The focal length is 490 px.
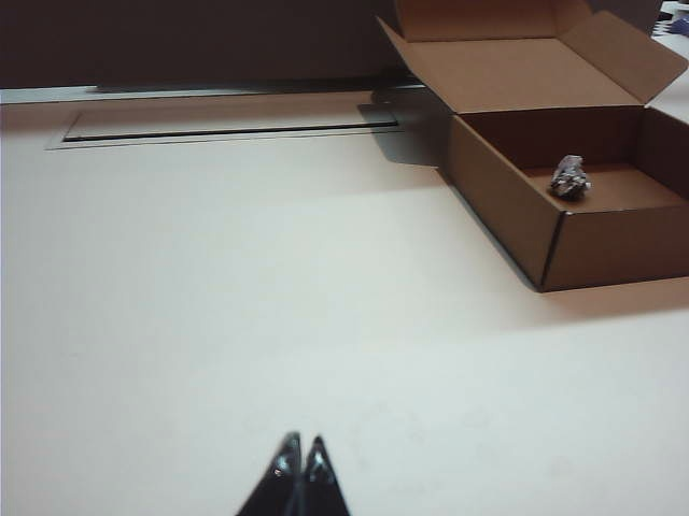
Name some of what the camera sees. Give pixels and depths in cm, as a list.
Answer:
- paper ball (568, 177): 44.0 cm

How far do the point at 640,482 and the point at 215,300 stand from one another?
25.7 centimetres

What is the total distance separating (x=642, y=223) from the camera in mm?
317

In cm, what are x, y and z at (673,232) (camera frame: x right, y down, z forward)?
(21.3, -1.8, 32.7)

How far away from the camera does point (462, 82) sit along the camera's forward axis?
0.518 metres

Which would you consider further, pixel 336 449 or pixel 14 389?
pixel 14 389

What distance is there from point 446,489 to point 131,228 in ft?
1.019

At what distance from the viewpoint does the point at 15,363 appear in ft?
0.918

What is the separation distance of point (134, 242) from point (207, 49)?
0.359m

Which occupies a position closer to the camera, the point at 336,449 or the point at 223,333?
the point at 336,449

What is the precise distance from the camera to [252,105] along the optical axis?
0.642 metres

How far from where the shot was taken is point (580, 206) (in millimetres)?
437

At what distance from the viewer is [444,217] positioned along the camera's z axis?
0.418 meters

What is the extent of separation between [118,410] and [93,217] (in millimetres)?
215

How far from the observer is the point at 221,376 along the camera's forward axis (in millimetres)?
274

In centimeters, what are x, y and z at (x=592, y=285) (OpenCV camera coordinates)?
(16.7, 1.8, 34.2)

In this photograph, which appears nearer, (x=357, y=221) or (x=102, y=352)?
(x=102, y=352)

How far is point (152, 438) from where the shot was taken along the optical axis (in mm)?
242
